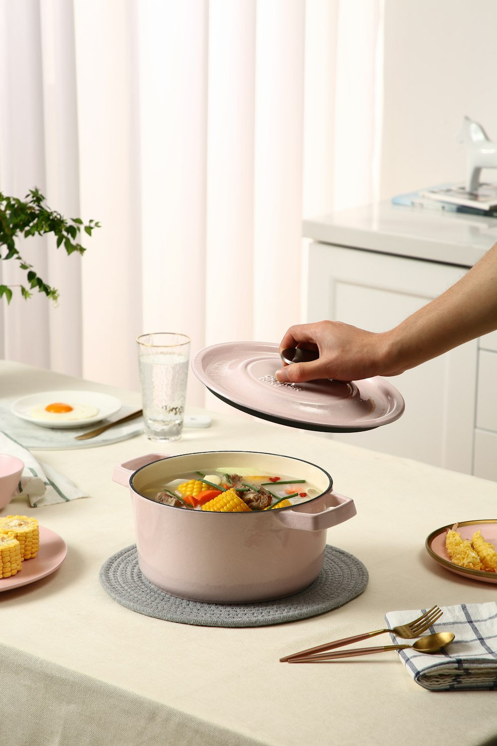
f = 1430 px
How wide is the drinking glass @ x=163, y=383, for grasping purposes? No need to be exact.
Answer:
Something like 7 cm.
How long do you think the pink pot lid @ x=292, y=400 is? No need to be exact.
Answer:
Roughly 24 cm.
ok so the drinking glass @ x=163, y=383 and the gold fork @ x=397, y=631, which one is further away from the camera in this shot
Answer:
The drinking glass, I'd say.
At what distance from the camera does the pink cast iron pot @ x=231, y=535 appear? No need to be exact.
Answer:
Looks like 152 cm.
